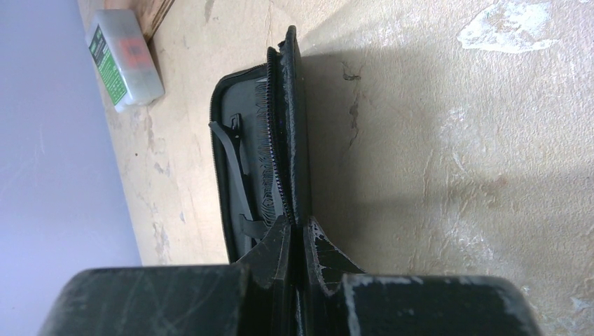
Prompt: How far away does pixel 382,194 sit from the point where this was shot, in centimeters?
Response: 17.5cm

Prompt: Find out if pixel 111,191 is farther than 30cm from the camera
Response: Yes

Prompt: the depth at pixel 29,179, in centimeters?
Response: 60.3cm

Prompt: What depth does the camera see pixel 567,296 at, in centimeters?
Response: 12.0cm

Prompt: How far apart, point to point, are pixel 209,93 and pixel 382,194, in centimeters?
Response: 20.9cm

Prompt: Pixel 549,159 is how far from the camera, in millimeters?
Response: 115mm

